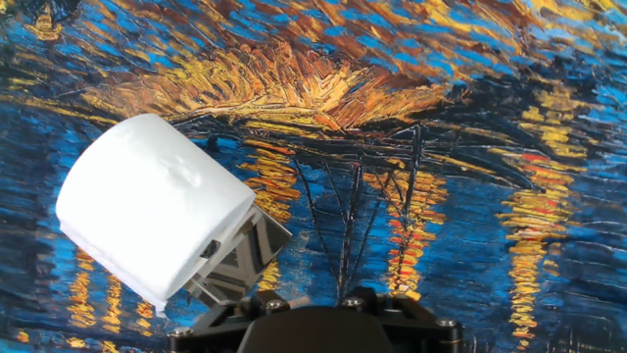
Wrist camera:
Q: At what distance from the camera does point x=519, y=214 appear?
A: roughly 0.416 m
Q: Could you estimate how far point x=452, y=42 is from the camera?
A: roughly 0.425 m
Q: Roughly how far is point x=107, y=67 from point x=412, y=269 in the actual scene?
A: roughly 0.361 m
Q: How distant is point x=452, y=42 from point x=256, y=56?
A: roughly 0.189 m
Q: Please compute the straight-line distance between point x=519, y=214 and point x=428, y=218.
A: roughly 0.084 m
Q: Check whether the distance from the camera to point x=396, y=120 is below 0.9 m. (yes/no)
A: yes
